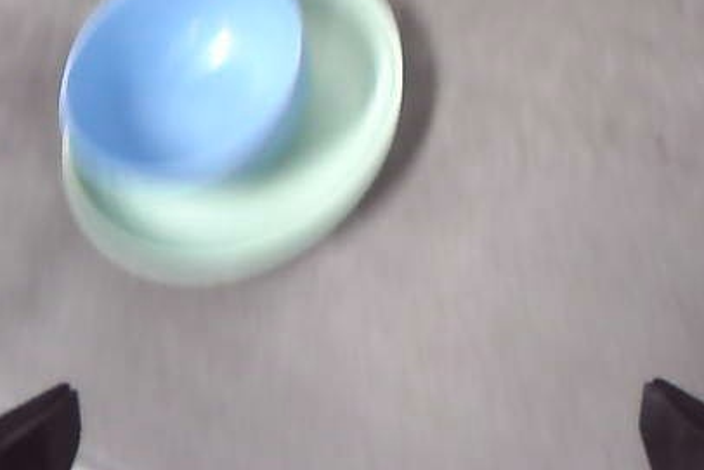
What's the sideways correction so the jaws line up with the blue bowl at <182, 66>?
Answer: Best guess: 10.2 centimeters to the left.
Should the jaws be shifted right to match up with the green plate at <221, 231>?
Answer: No.
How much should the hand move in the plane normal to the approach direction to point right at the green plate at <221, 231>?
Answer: It's 7.5 centimeters to the left and 8.6 centimeters down in the gripper's frame.
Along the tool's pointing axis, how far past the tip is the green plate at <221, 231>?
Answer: The green plate at <221, 231> is 28.5 centimeters ahead.
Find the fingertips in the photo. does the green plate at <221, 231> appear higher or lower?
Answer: In the photo, the green plate at <221, 231> appears higher than the fingertips.
